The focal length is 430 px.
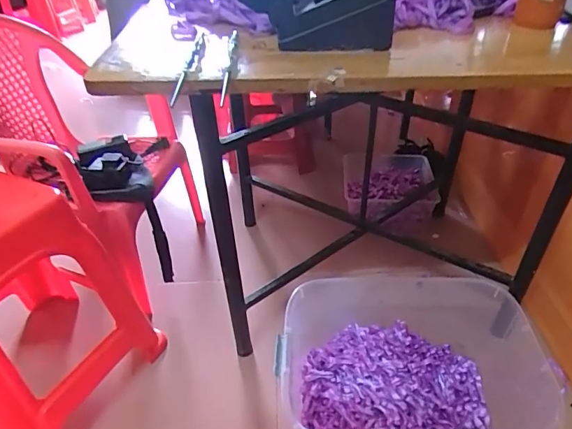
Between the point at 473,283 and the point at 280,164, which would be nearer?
the point at 473,283

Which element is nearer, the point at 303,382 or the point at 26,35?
the point at 303,382

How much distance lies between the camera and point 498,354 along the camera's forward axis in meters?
1.013

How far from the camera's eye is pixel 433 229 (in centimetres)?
137.1

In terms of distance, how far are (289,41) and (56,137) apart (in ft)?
2.834

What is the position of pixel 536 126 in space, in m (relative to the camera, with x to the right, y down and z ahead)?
(0.708, -0.249, 1.180)

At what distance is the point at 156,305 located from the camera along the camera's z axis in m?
1.155

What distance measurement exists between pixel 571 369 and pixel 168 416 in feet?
3.381

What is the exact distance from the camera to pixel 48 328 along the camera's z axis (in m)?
1.146

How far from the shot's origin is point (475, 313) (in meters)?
1.053

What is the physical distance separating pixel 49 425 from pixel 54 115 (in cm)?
79.0

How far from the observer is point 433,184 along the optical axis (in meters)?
1.283

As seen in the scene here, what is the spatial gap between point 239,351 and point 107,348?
277 millimetres

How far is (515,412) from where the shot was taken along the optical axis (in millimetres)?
964

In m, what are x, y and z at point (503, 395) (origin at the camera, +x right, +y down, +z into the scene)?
(0.538, 0.448, 0.995)

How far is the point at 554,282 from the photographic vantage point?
1052 millimetres

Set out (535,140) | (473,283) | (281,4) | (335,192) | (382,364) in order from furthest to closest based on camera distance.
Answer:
(335,192) > (473,283) > (382,364) > (535,140) > (281,4)

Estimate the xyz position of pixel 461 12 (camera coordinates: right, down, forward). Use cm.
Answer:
(28.1, -32.2, 69.1)

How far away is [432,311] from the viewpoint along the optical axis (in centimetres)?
111.1

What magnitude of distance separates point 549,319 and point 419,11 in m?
0.881

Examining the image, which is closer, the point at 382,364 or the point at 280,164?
the point at 382,364

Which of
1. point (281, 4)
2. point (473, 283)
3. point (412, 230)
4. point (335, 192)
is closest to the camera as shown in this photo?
point (281, 4)

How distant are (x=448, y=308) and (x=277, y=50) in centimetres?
81.3
